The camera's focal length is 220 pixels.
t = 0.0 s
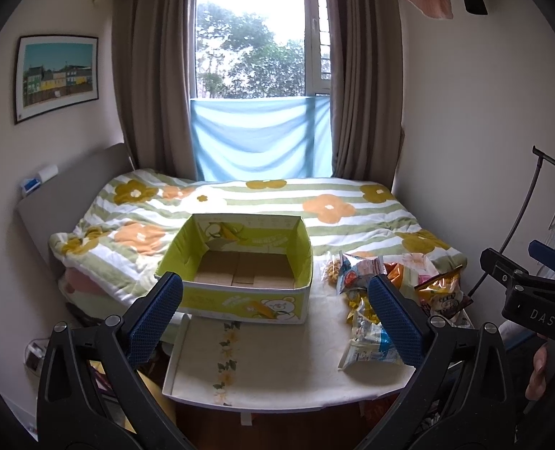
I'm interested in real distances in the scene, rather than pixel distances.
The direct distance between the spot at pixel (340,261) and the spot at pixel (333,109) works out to 124 centimeters.
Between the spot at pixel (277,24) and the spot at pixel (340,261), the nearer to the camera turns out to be the spot at pixel (340,261).
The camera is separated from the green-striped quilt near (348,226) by 108 centimeters.
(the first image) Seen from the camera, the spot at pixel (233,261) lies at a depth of 59 centimeters.
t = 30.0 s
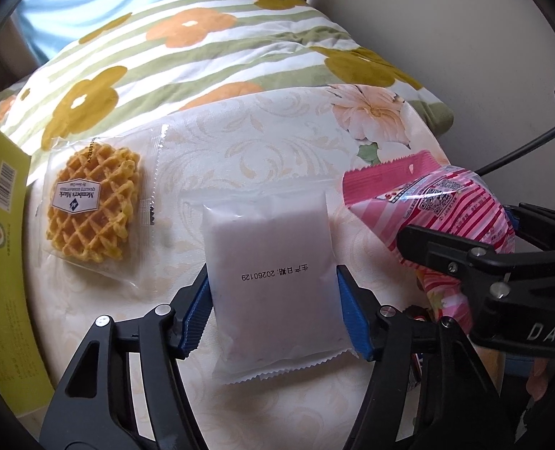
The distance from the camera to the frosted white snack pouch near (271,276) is 9 centimeters.
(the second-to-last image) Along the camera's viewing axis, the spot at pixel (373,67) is 114 centimeters out.
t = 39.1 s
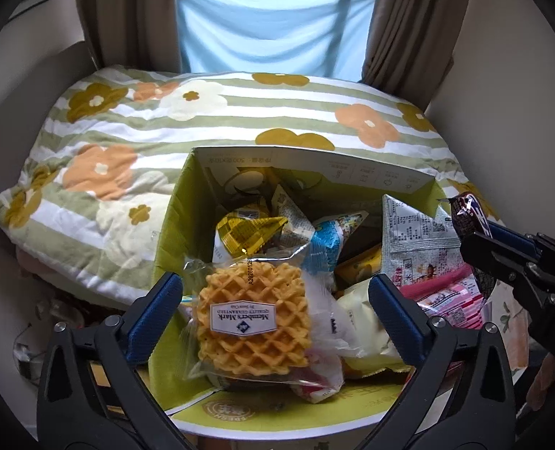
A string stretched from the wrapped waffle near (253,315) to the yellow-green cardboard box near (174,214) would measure 11 centimeters.
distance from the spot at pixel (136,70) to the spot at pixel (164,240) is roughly 124 centimeters
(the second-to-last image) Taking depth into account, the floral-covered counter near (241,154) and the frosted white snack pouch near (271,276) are 9 centimeters apart.
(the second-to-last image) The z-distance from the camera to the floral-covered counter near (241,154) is 15 centimeters.
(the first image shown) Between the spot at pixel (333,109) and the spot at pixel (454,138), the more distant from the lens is the spot at pixel (333,109).
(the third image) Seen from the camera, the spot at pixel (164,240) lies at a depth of 16 centimeters.
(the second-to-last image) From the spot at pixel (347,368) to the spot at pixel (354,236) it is 9 centimeters.
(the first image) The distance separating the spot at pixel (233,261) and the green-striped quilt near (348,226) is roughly 69 centimeters.
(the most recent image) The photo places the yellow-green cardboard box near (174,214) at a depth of 18 centimeters.
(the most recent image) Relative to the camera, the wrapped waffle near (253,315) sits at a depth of 13 centimeters.
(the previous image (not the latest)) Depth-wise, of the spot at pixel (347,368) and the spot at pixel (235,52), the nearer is the spot at pixel (347,368).
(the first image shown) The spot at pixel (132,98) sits 116 centimeters from the camera.
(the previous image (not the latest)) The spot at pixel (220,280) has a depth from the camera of 9 centimeters.
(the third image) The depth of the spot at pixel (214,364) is 12 centimeters.
